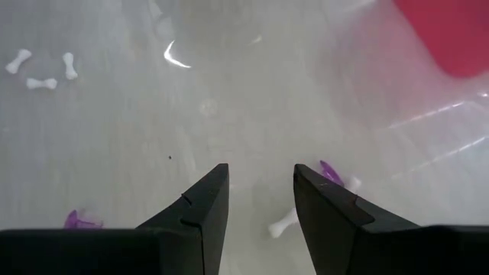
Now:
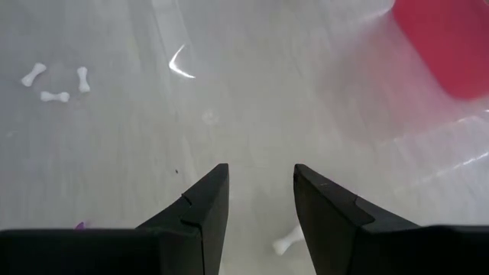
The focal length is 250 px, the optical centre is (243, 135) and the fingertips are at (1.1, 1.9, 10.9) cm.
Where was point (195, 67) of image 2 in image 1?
[189, 57]
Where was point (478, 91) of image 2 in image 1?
[477, 69]
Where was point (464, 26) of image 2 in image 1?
out of view
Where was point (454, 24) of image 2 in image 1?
out of view
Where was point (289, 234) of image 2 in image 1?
[285, 217]
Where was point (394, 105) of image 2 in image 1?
[391, 86]
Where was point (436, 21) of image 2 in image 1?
out of view
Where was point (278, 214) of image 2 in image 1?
[275, 200]
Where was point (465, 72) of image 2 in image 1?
[464, 48]
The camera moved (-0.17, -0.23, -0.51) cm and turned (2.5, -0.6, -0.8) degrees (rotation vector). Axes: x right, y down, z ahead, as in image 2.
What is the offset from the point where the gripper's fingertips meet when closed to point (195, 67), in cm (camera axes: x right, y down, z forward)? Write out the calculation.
Match in image 1: (189, 57)
Lens distortion: small
Without the rotation = (189, 57) rotated by (-2.5, 0.6, 0.8) degrees = (193, 68)
Shift in x = 193 - 195 = -2 px, too small to triangulate
Depth by eye ~ 22.4 cm
Right of the camera = (x - centre x) * depth / focal length = (195 - 243) * 22.4 / 250 = -4.3 cm
Down from the camera = (y - centre y) * depth / focal length = (67 - 135) * 22.4 / 250 = -6.1 cm
Offset = (right, down, depth) - fingertips = (-4.3, -6.1, 22.4) - (1.1, 1.9, 10.9) = (-5.4, -8.0, 11.5) cm
Would the fingertips close on that exact spot? no
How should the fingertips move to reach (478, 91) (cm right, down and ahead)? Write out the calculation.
Match in image 1: (477, 69)
Lens distortion: small
Without the rotation = (477, 69) rotated by (-2.5, 0.6, 0.8) degrees = (480, 83)
Shift in y = 83 - 91 = -8 px, too small to triangulate
Depth by eye ~ 18.0 cm
Right of the camera ~ 17.2 cm
Down from the camera ~ -3.2 cm
Offset = (right, down, depth) - fingertips = (17.2, -3.2, 18.0) - (1.1, 1.9, 10.9) = (16.1, -5.1, 7.1) cm
Would the fingertips close on that exact spot? no
